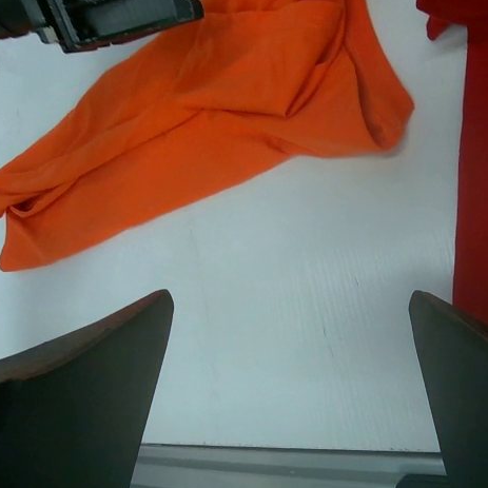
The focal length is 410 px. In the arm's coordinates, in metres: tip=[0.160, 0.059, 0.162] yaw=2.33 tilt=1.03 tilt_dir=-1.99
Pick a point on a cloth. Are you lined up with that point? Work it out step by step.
Cloth: at (279, 77)
Where the gripper would land if lowered vertically: (414, 284)
Offset right in the picture ≈ -0.089 m
Offset up in the picture ≈ 0.155 m
Picture right, in the arm's axes = (cos(yaw), sin(yaw)) = (cos(2.33), sin(2.33)) = (-0.688, 0.725)
Picture up, in the arm's axes = (-sin(yaw), cos(yaw)) = (-0.725, -0.688)
Move = offset right · picture right + offset up · picture up = -0.089 · (-0.688, 0.725) + 0.155 · (-0.725, -0.688) = (-0.051, -0.171) m
Target = tip + move = (0.160, 0.059) + (-0.051, -0.171) = (0.109, -0.112) m
Distance to move = √((-0.051)² + (-0.171)²) = 0.178 m
Lined up (within 0.02 m)? 0.178 ≥ 0.02, so no
